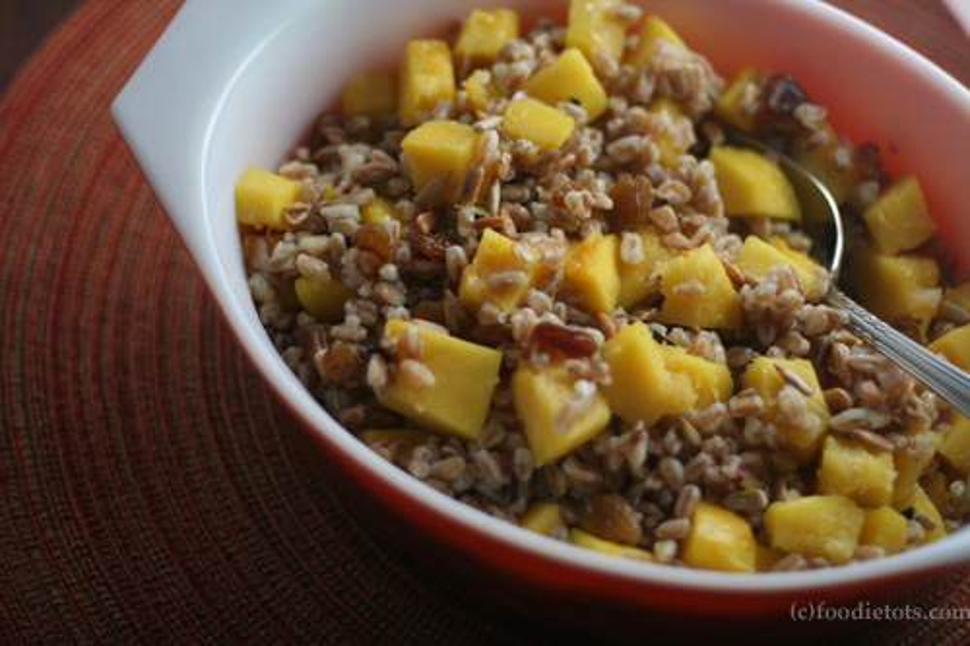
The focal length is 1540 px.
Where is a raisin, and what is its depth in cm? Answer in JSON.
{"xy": [563, 340], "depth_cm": 27.1}
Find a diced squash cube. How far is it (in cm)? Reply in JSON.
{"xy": [445, 385], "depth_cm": 27.4}
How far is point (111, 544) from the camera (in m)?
0.300
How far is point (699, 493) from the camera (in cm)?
27.3
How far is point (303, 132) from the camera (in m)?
0.329
